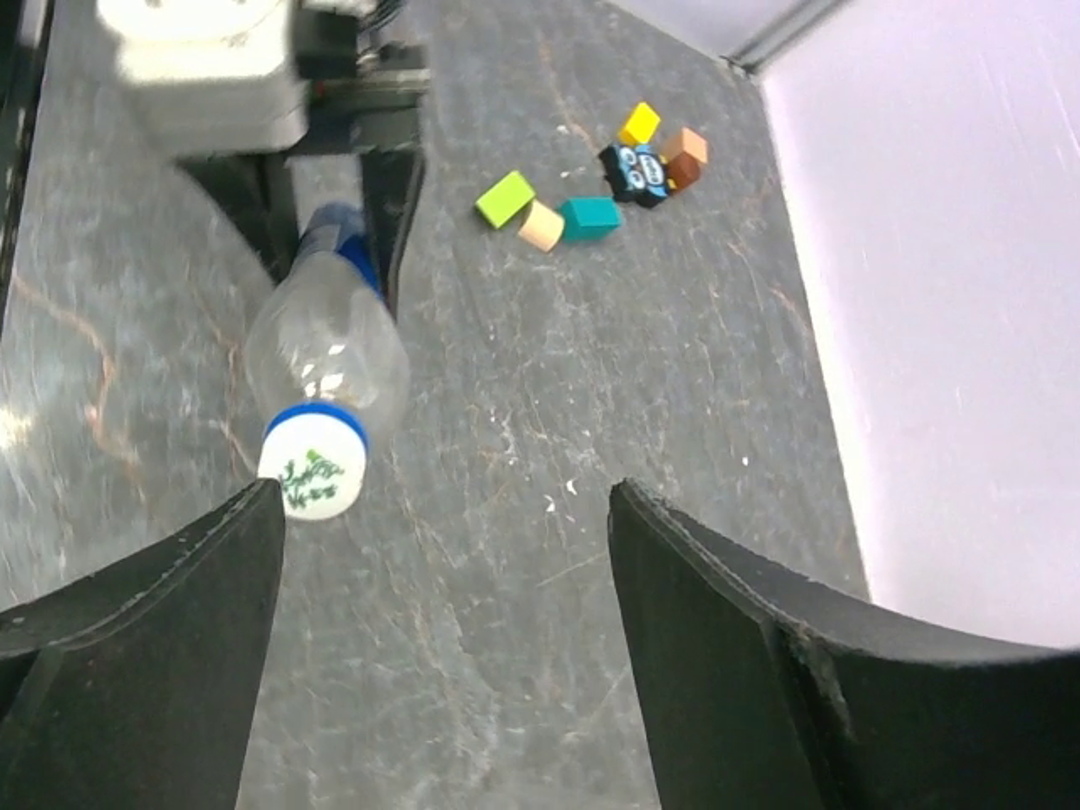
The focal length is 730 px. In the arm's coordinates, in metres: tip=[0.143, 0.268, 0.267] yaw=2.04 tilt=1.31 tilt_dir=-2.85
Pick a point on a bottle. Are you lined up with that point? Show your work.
Bottle: at (324, 355)
Going straight down, the gripper lands at: (167, 603)
Error right in the image ≈ 0.002 m
Error up in the image ≈ 0.062 m
Image right, in the arm's axes = (cos(yaw), sin(yaw)) = (cos(2.04), sin(2.04)) = (-0.452, 0.892)
Image up, in the arm's axes = (-sin(yaw), cos(yaw)) = (-0.892, -0.452)
Move = error right * image right + error up * image up = 0.002 * (-0.452, 0.892) + 0.062 * (-0.892, -0.452) = (-0.056, -0.026) m
Target = tip + move = (0.143, 0.268) + (-0.056, -0.026) = (0.087, 0.242) m
Distance to move = sqrt((-0.056)^2 + (-0.026)^2) = 0.062 m
Lined up (within 0.02 m)? 0.062 >= 0.02, so no
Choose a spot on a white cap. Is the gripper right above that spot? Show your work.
White cap: at (316, 439)
Going straight down, the gripper lands at: (167, 603)
Error right in the image ≈ -0.006 m, ignoring height (the point only appears right of the landing spot because of the viewpoint)
Error up in the image ≈ 0.026 m
Image right, in the arm's axes = (cos(yaw), sin(yaw)) = (cos(2.04), sin(2.04)) = (-0.452, 0.892)
Image up, in the arm's axes = (-sin(yaw), cos(yaw)) = (-0.892, -0.452)
Move = error right * image right + error up * image up = -0.006 * (-0.452, 0.892) + 0.026 * (-0.892, -0.452) = (-0.020, -0.017) m
Target = tip + move = (0.143, 0.268) + (-0.020, -0.017) = (0.123, 0.251) m
Distance to move = sqrt((-0.020)^2 + (-0.017)^2) = 0.026 m
Lined up (within 0.02 m)? 0.026 >= 0.02, so no
